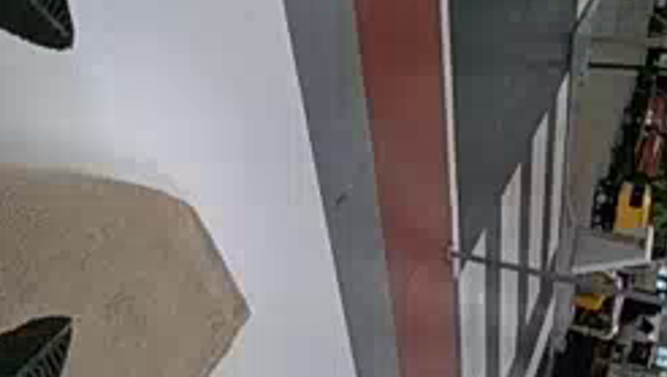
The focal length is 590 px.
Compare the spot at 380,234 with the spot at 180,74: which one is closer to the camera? the spot at 180,74
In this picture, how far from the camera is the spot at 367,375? 9 ft
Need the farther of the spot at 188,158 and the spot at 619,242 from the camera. the spot at 619,242
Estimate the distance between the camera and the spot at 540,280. 22 ft
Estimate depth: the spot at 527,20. 15 ft
